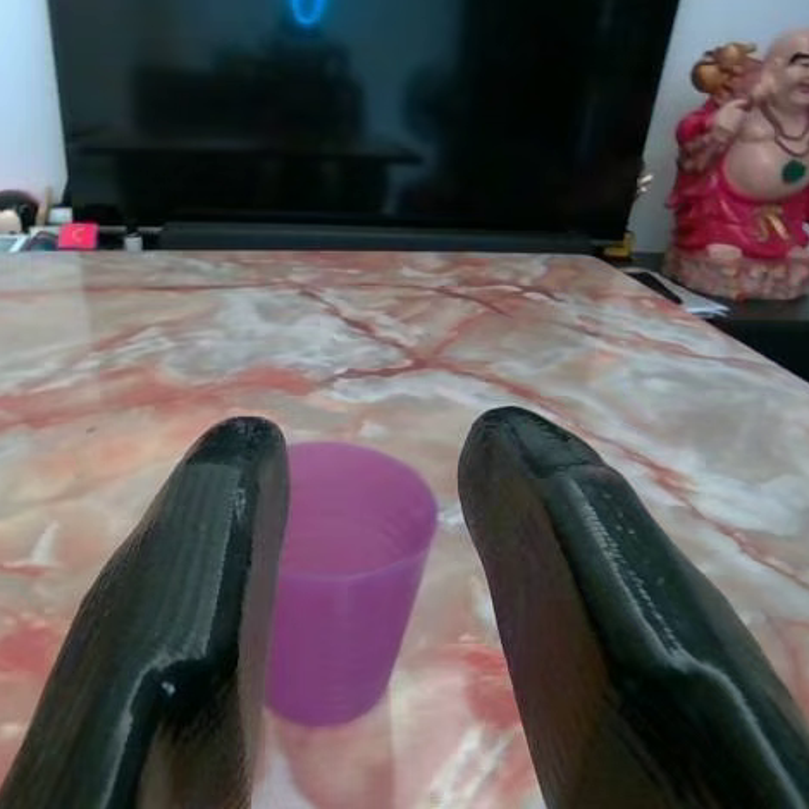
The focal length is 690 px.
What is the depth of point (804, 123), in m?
1.189
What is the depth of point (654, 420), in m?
0.471
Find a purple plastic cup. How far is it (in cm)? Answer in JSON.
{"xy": [364, 512], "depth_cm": 24.1}
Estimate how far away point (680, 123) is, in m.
1.250
